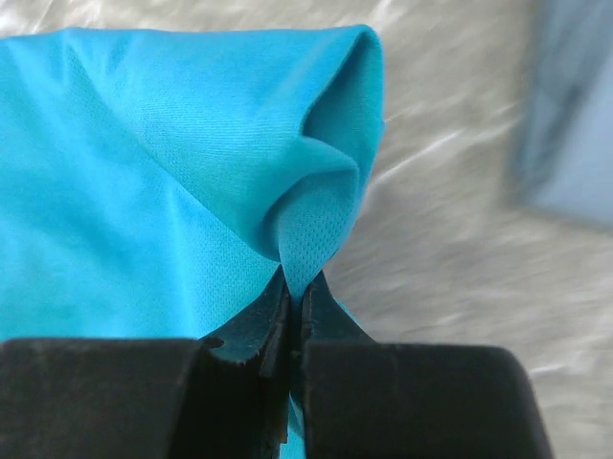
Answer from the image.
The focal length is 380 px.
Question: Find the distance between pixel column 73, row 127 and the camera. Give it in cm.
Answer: about 17.6 centimeters

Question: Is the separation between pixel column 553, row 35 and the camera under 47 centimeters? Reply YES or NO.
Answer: YES

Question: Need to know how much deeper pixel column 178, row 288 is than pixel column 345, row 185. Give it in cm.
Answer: about 4.7 centimeters

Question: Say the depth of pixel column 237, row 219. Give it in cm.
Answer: about 13.2 centimeters

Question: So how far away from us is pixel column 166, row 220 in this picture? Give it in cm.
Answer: about 17.6 centimeters

